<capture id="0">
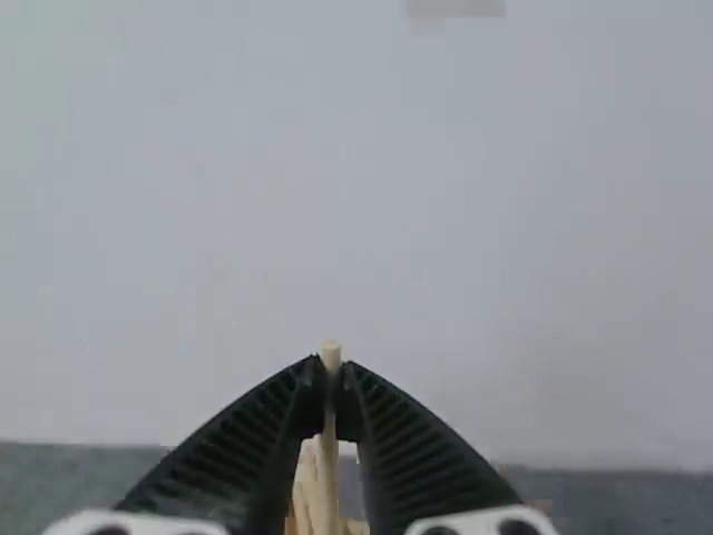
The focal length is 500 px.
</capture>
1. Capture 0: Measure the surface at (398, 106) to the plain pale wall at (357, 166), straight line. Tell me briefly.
approx 0.046 m
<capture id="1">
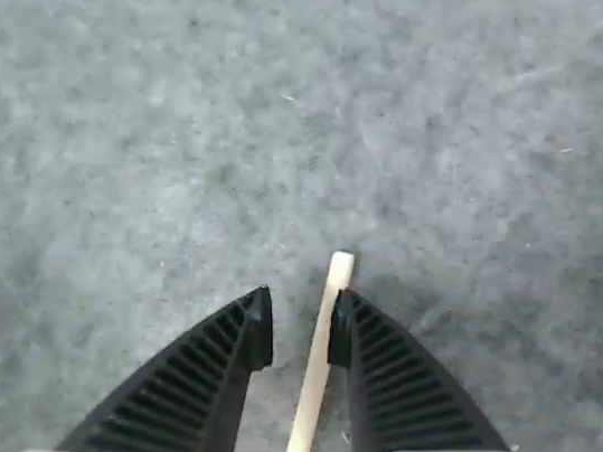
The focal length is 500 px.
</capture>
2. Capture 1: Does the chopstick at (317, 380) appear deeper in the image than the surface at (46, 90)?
no
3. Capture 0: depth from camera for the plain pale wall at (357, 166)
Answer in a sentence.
I'd say 0.330 m.
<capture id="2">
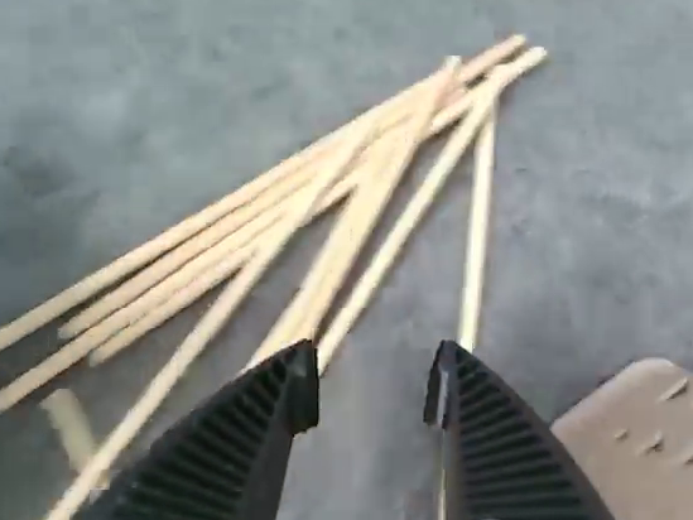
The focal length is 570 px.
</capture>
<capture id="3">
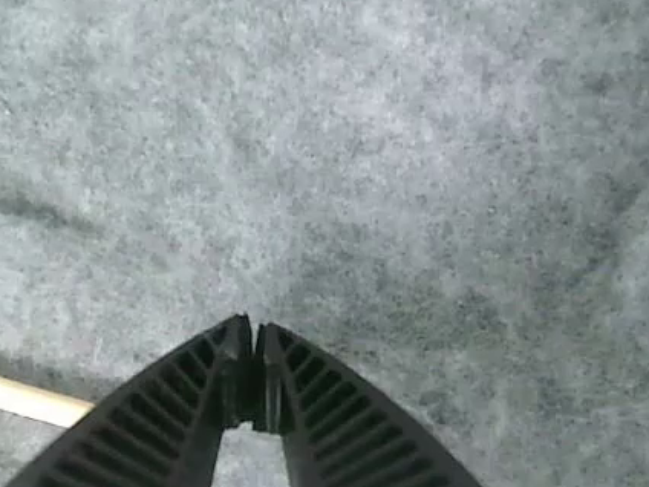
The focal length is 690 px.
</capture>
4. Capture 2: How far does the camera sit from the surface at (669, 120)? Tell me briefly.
About 0.246 m.
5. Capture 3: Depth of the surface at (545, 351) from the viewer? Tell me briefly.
Roughly 0.142 m from the viewpoint.
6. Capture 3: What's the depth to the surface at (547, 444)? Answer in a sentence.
It's roughly 0.143 m from the lens.
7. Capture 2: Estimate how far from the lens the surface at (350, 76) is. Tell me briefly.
Estimated at 0.232 m.
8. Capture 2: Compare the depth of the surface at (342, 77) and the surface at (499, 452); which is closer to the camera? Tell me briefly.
The surface at (499, 452).
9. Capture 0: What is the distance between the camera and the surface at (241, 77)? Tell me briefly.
Close to 0.316 m.
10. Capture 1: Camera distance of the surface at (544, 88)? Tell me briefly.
Estimated at 0.136 m.
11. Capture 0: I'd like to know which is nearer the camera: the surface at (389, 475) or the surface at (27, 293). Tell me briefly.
The surface at (389, 475), it seems.
